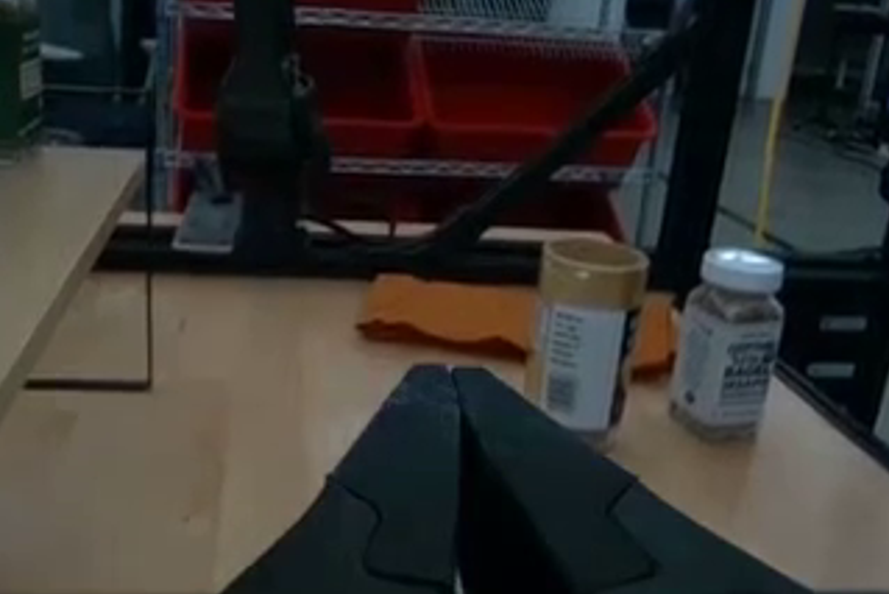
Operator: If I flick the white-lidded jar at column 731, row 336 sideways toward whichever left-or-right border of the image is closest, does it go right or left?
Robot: right
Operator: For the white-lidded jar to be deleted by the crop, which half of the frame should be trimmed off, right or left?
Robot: right
